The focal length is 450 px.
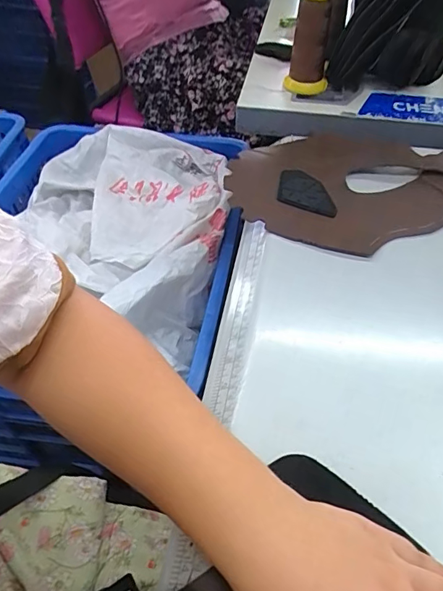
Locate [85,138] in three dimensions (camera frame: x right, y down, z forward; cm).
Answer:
(-24.4, -28.1, 84.3)

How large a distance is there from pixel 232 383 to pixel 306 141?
0.345m

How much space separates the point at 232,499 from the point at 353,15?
64.2cm

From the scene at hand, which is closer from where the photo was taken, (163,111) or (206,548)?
(206,548)

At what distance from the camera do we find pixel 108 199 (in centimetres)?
77.5

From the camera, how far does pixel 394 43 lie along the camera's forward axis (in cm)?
59.7

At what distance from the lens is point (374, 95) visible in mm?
623

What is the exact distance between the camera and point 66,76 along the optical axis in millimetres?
1091

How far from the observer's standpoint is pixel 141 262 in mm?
651

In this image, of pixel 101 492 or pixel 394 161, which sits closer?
pixel 101 492

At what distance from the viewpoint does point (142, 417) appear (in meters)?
0.258

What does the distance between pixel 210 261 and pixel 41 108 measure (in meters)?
1.194

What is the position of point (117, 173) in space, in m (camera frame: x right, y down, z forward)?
(-0.178, -0.210, 0.803)

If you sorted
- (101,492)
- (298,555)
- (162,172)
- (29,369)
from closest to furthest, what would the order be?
(298,555) → (29,369) → (101,492) → (162,172)

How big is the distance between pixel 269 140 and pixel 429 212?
23.5 centimetres

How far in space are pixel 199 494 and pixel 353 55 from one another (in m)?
0.670

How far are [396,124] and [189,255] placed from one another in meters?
0.315

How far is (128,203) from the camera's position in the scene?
769mm

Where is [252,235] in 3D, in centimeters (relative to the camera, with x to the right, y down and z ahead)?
(3.3, -6.3, 48.0)

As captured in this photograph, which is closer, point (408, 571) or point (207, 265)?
point (408, 571)

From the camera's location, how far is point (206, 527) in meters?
0.233

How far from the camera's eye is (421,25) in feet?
1.933

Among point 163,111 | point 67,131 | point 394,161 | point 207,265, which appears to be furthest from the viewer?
point 163,111
